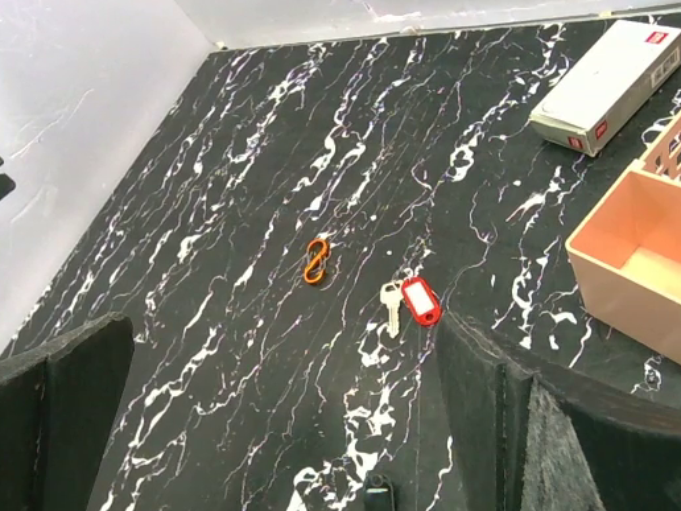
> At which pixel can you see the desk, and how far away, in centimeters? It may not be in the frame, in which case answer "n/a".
271,140, 67.3 centimeters
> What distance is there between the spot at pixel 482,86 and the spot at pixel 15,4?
64.0 centimeters
